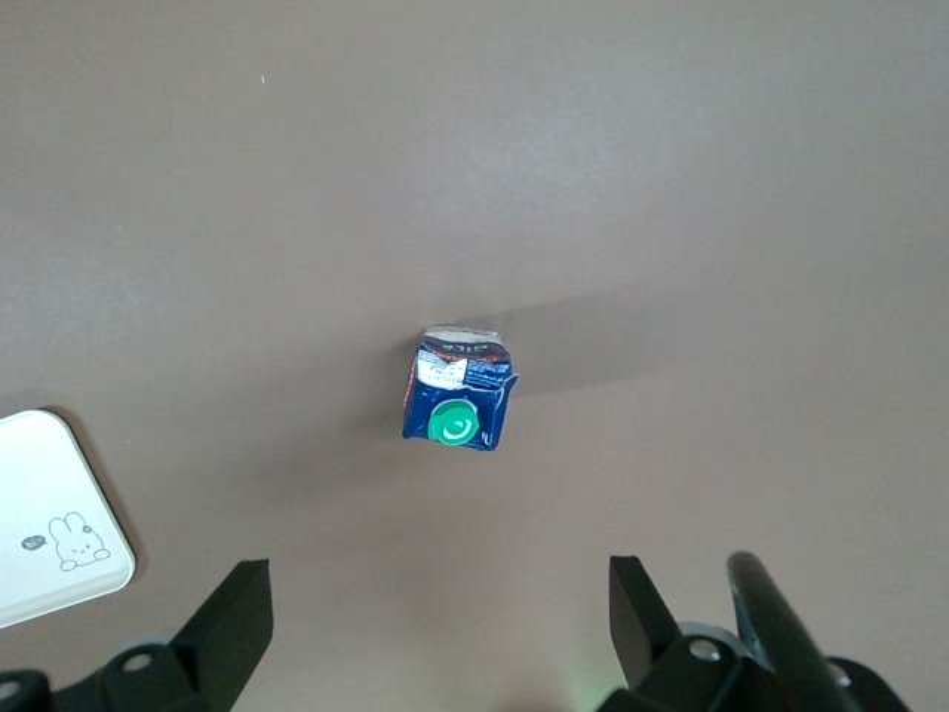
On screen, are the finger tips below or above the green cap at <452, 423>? Below
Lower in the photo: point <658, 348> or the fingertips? The fingertips
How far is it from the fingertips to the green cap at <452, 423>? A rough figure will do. Approximately 0.23m
